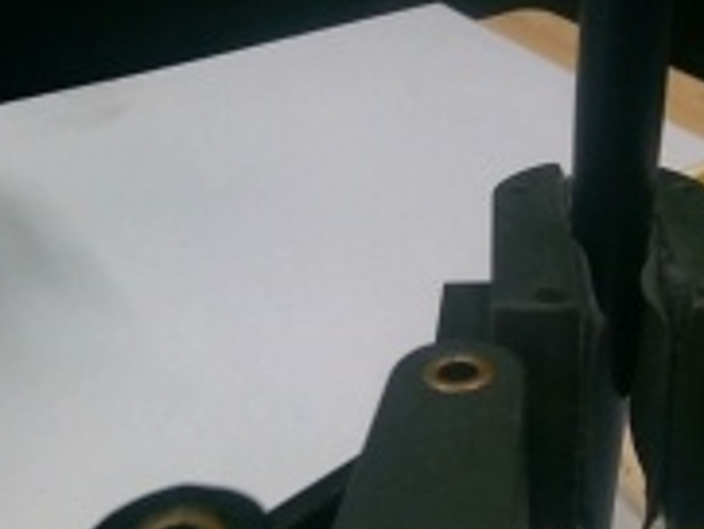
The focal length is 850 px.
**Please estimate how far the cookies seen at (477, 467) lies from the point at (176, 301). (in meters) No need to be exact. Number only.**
Can't see any cookies

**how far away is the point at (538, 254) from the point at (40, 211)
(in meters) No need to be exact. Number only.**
0.39

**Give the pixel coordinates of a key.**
Key not visible

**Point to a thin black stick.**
(624, 106)

